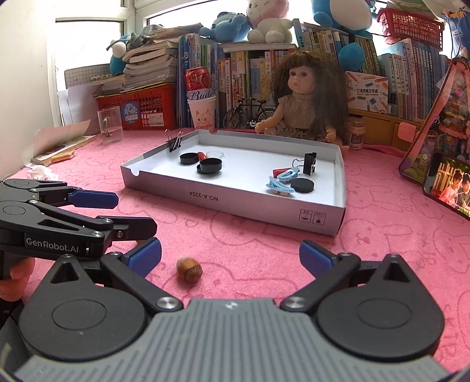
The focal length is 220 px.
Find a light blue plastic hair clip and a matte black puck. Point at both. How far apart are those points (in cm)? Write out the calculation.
Light blue plastic hair clip: at (275, 184), depth ≈ 28.0 cm
Matte black puck: at (304, 186), depth ≈ 28.6 cm
Difference in the image plane ≈ 4.2 cm
Depth difference = 28.6 - 28.0 = 0.6 cm
Straight-line distance = √(difference in the image plane² + depth difference²) = √(4.2² + 0.6²) = 4.2 cm
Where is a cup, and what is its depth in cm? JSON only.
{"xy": [110, 121], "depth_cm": 53.5}
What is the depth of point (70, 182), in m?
0.334
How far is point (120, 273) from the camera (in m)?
0.069
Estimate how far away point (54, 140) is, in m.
0.509
